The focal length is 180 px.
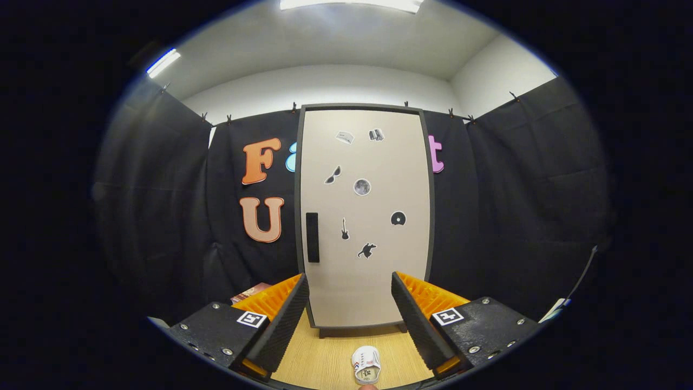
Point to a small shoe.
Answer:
[366, 365]

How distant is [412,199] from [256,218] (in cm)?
84.6

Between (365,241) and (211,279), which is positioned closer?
(365,241)

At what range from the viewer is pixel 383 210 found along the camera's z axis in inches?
17.53

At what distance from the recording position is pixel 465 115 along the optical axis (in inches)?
40.54

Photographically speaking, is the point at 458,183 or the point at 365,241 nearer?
the point at 365,241

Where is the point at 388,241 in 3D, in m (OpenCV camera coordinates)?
(0.097, 0.117, 0.444)

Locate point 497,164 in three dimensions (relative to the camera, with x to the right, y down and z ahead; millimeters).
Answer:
(943, -274, 827)

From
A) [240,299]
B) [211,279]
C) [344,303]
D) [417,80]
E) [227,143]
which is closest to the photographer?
[344,303]

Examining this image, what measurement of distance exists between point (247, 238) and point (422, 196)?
38.14 inches

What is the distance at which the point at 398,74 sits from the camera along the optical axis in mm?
1342

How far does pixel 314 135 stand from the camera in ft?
1.459

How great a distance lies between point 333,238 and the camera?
44.0cm

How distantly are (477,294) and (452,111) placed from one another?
156.9 centimetres

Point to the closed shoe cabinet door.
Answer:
(364, 216)

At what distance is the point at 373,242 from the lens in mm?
443

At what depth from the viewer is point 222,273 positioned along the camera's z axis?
821mm

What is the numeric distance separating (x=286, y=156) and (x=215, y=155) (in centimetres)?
53.7

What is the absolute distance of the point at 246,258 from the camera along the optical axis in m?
0.900
